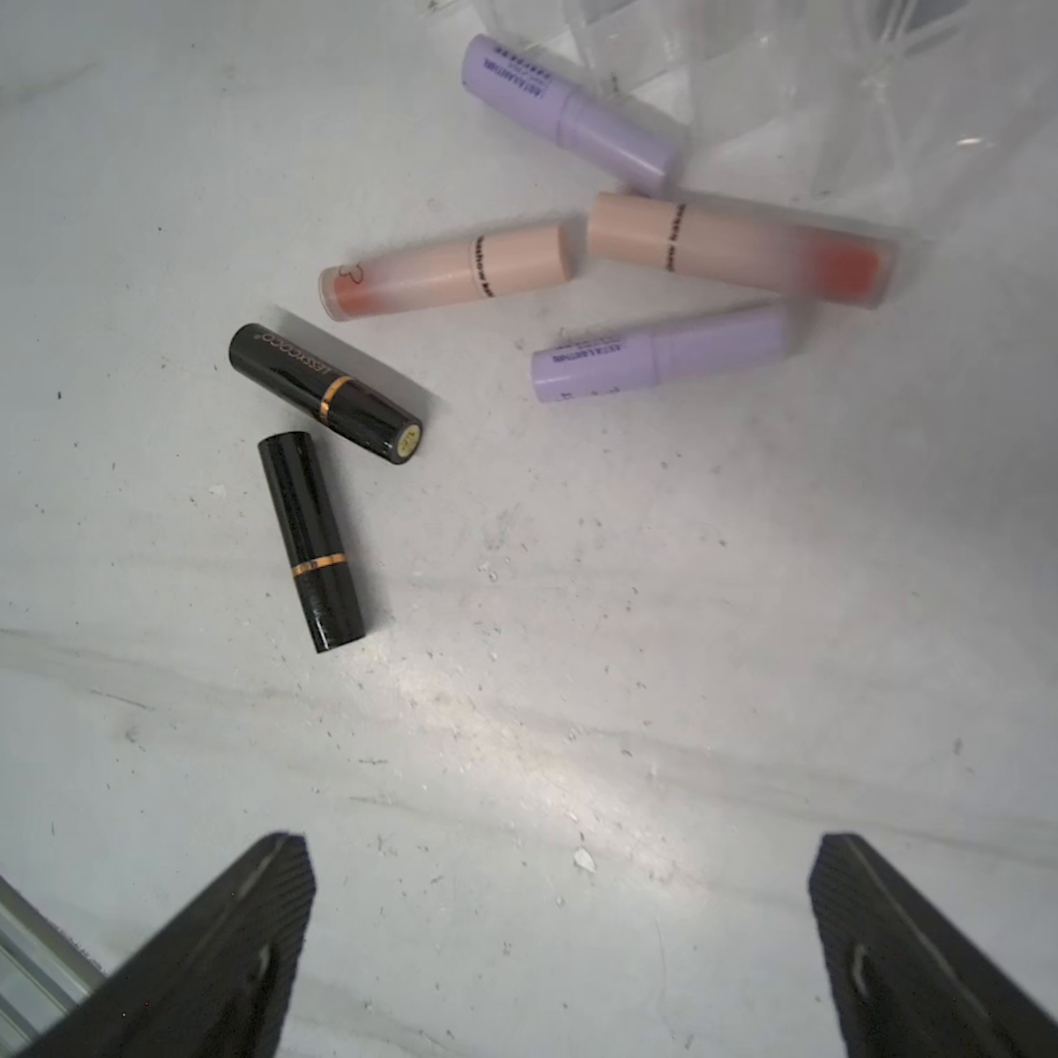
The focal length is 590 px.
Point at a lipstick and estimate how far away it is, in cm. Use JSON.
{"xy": [792, 258], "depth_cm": 17.7}
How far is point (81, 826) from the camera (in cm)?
28.4
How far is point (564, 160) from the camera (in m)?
0.21
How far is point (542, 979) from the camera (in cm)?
22.3
